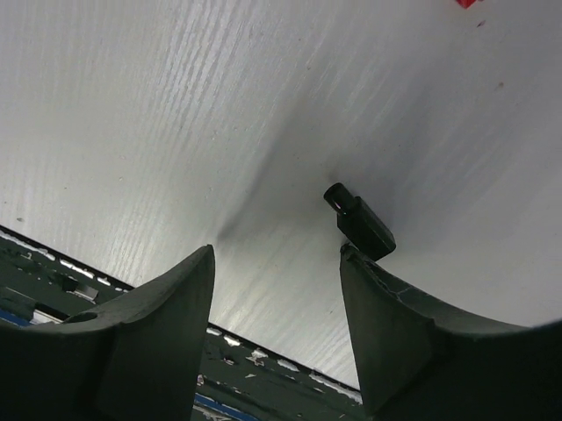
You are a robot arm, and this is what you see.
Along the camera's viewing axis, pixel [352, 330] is 0.126m out.
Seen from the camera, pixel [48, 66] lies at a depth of 0.127m.
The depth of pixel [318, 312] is 0.169m.
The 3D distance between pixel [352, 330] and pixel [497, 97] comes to 0.094m.
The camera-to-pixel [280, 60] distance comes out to 0.116m.
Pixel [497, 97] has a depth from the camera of 0.113m.
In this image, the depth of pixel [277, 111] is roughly 0.124m.
